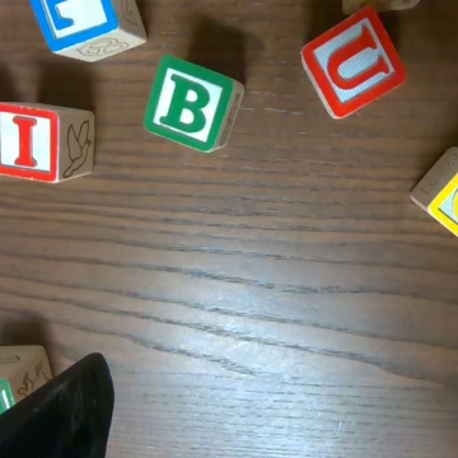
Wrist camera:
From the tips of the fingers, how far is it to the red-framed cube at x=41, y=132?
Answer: Estimated at 13.9 centimetres.
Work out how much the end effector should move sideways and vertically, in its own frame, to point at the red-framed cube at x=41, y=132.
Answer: Shift 9.5 centimetres to the left and 3.7 centimetres up.
